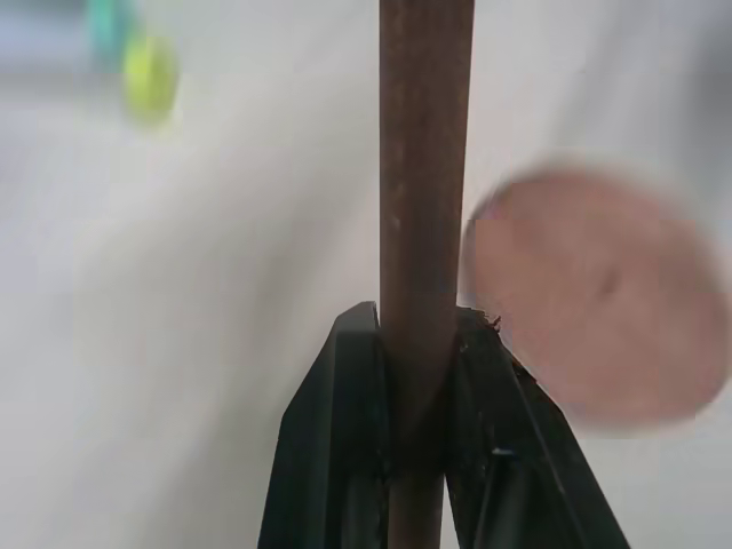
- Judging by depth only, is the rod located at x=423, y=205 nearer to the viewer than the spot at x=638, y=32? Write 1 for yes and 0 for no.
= 1
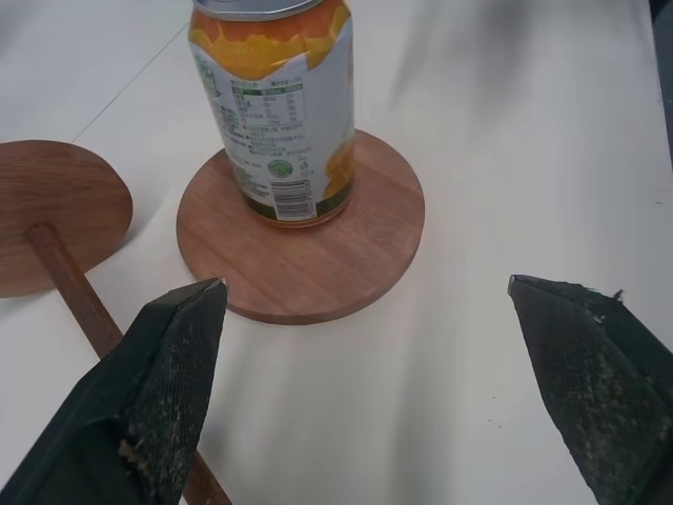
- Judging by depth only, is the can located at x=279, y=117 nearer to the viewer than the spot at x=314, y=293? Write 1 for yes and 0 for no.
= 1
